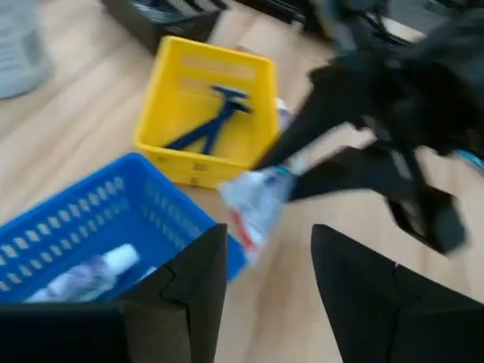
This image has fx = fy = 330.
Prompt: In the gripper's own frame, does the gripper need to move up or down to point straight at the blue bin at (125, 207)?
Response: In the gripper's frame, pointing straight at the blue bin at (125, 207) requires the gripper to move down.

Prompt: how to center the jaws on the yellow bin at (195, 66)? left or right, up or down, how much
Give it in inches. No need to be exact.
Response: To face the yellow bin at (195, 66) head-on, the hand should translate 2 inches left and 2 inches up.

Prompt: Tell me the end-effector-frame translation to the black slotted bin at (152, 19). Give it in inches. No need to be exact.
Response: The displacement from the fingertips to the black slotted bin at (152, 19) in the end-effector frame is 4 inches left, 4 inches up and 11 inches forward.

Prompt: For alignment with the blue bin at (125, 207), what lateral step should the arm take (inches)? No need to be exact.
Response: The TCP must translate sideways to align with the blue bin at (125, 207), by 4 inches left.

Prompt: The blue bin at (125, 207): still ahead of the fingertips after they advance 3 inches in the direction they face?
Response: yes

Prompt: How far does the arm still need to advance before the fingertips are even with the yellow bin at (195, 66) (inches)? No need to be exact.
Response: In the gripper's forward direction, the gap from the tips to the yellow bin at (195, 66) measures 10 inches.

